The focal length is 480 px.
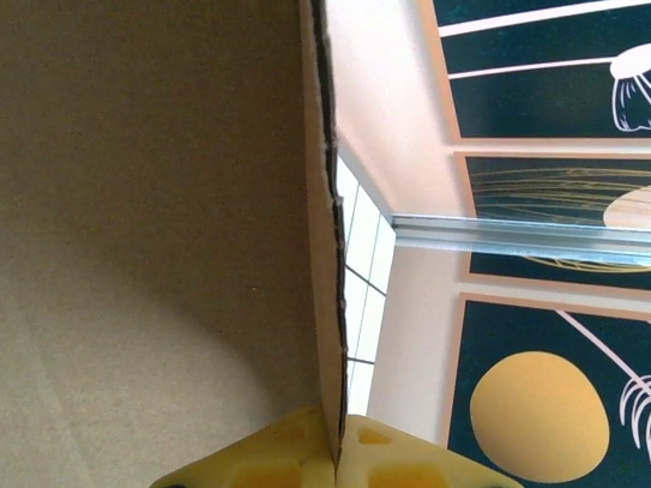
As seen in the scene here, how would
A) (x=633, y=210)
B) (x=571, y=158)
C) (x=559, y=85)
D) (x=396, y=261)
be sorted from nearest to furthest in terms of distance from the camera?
(x=559, y=85), (x=571, y=158), (x=633, y=210), (x=396, y=261)

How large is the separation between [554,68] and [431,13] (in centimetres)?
11.1

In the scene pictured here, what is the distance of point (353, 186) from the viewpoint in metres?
0.532

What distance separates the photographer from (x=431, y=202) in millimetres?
686

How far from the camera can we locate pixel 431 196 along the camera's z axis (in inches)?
25.99

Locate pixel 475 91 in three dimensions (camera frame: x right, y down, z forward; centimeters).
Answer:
(12.9, -13.1, 41.2)

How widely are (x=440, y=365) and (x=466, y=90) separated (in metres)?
0.440

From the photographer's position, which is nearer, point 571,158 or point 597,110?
point 597,110

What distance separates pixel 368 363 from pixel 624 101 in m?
0.427

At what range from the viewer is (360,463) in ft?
0.228

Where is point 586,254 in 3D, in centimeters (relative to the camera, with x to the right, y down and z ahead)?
(38.0, 1.6, 68.6)

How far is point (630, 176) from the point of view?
51.0cm

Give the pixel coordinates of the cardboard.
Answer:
[122, 212]

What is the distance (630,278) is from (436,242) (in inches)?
10.79

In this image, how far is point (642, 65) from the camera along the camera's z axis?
34.6 cm

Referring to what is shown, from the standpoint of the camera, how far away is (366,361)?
25.09 inches

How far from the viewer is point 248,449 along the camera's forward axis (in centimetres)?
7.4

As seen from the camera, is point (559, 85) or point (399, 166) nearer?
point (559, 85)
